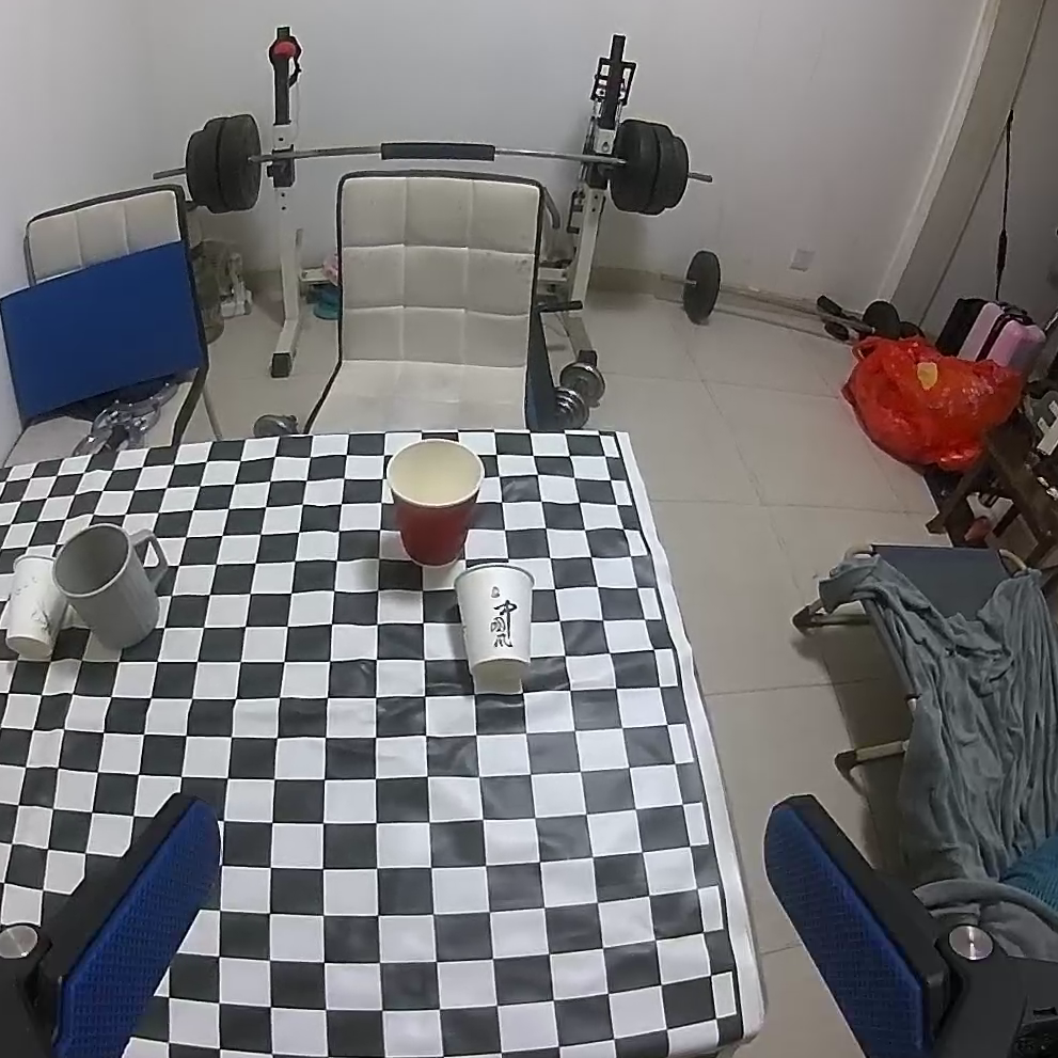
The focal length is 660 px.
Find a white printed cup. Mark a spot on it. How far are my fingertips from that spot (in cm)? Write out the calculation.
Where the fingertips would meet: at (495, 796), depth: about 12.9 cm
White printed cup: at (499, 626), depth: about 59.1 cm
Forward = object depth - fingertip depth = 59.1 - 12.9 = 46.2 cm
Right of the fingertips: about 0.7 cm
Down from the fingertips: about -2.6 cm
Total distance = sqrt(forward^2 + right^2 + down^2) = sqrt(46.2^2 + 0.7^2 + (-2.6)^2) = 46.3 cm
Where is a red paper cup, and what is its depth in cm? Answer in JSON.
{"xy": [432, 501], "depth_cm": 60.1}
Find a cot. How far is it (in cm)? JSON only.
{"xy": [988, 700], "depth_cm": 126.2}
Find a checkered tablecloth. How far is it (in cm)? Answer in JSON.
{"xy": [326, 775], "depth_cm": 56.0}
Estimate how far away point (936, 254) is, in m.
2.20
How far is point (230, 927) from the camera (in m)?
0.48
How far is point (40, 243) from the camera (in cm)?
108.6
